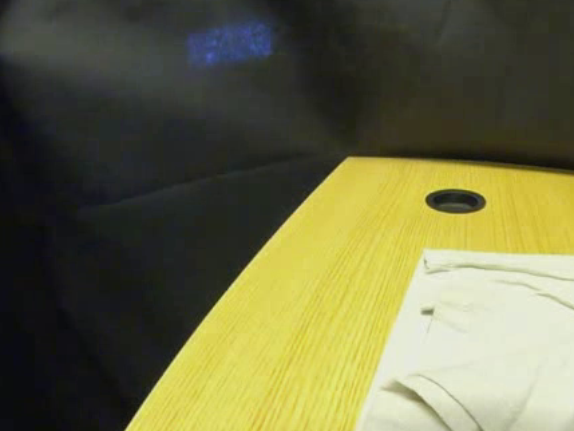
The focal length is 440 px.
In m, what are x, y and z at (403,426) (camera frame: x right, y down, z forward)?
(0.043, 0.094, 0.145)

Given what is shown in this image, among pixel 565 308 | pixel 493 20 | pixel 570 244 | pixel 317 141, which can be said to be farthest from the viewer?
pixel 317 141

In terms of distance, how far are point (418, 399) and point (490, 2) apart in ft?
1.405

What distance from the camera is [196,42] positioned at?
0.458m

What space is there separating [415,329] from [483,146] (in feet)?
1.103

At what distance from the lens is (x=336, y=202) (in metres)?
0.409

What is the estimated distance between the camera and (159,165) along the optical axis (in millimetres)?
544

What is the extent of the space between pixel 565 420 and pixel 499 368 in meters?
0.043

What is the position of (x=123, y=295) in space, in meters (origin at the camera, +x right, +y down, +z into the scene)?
(-0.264, 0.124, 0.637)

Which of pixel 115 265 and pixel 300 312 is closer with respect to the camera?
pixel 300 312

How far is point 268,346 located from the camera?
8.63 inches

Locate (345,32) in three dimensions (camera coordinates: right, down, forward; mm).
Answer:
(47, -230, 434)

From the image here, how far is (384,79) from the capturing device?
0.453 metres

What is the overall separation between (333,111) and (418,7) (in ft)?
0.548

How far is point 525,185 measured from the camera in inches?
15.82

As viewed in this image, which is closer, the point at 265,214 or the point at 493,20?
the point at 493,20

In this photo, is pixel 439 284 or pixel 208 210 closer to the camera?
pixel 439 284

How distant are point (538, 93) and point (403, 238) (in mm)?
262

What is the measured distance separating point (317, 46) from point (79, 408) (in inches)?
24.46

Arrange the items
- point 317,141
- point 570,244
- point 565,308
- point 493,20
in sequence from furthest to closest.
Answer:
point 317,141, point 493,20, point 570,244, point 565,308

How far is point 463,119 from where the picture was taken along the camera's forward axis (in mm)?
448

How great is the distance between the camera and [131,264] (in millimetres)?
612

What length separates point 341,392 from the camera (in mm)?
176
